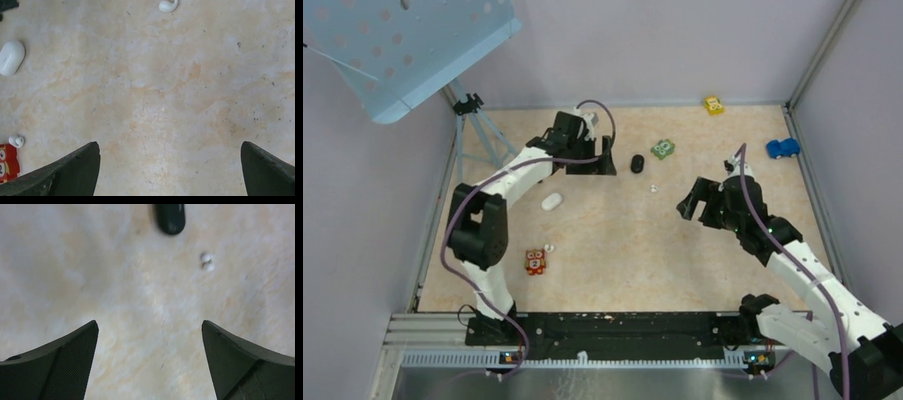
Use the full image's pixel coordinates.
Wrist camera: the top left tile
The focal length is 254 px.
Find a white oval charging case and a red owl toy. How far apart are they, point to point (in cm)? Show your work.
White oval charging case: pixel (10, 56), depth ≈ 41.9 cm
Red owl toy: pixel (4, 162), depth ≈ 44.1 cm
Offset across the image ≈ 18.3 cm
Depth offset = 44.1 - 41.9 = 2.2 cm
Total distance = sqrt(offset across the image^2 + depth offset^2) = sqrt(18.3^2 + 2.2^2) = 18.4 cm
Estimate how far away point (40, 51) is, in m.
0.417
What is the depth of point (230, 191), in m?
0.286
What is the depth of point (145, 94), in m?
0.330
